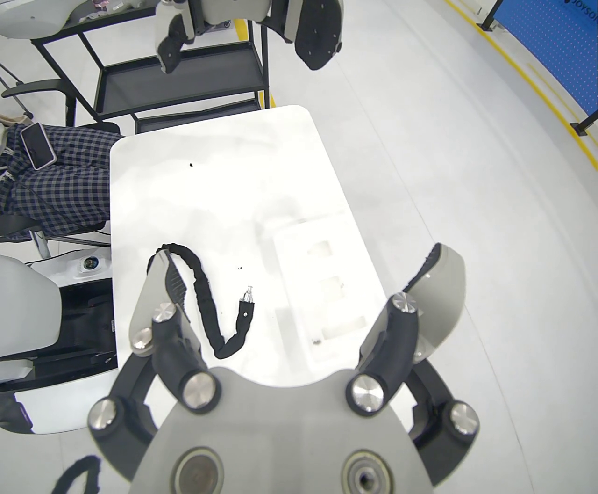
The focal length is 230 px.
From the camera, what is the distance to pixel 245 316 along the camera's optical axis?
473 mm

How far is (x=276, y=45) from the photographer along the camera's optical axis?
1.65 m

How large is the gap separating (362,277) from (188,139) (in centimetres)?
60.2

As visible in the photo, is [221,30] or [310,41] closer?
[310,41]

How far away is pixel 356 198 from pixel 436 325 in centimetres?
124.9

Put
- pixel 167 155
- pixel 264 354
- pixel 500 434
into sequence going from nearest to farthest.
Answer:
pixel 264 354, pixel 167 155, pixel 500 434

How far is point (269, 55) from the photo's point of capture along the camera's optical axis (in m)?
1.61

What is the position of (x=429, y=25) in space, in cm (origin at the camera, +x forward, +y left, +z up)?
(189.0, -126.8, 195.7)

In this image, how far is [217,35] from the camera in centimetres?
168.3

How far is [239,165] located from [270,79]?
129.0 cm

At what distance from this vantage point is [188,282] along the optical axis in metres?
0.50

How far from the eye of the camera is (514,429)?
34.76 inches

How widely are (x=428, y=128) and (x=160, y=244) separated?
171.5cm

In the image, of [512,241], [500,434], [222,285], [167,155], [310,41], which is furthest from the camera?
[512,241]

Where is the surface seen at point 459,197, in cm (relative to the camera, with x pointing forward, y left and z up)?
(129.8, -100.1, 23.3)

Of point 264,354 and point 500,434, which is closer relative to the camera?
point 264,354

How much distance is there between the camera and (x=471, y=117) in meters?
1.52

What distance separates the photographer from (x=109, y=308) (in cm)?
76.4

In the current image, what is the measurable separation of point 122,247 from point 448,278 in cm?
63.6

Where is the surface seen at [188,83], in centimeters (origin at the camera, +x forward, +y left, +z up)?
(97.8, 47.6, 69.4)

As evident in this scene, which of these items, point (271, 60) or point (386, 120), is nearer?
point (386, 120)

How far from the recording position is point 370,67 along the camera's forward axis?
5.332 feet

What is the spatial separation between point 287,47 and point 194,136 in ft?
5.11
